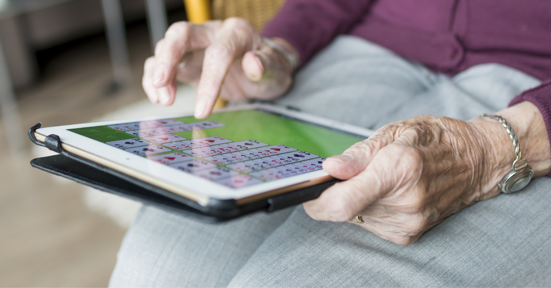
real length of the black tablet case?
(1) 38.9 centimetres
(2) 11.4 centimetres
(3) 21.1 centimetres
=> 3
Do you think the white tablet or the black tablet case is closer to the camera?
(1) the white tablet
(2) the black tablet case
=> 2
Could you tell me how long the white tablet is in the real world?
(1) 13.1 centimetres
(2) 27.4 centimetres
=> 2
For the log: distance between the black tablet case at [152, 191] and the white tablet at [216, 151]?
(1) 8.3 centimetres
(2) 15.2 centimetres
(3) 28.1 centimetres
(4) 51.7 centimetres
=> 1
